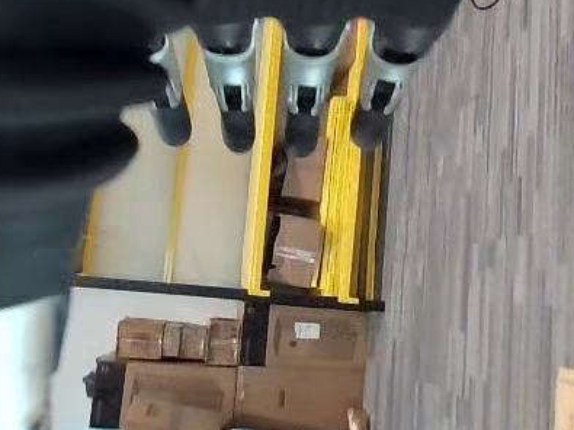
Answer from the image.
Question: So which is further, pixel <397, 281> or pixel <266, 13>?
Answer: Pixel <397, 281>.

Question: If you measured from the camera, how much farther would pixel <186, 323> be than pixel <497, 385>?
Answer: 0.87m.

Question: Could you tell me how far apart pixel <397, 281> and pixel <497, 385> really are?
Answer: 0.66m.

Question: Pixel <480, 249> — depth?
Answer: 1.36m.

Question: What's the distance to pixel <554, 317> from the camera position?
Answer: 1.07m.

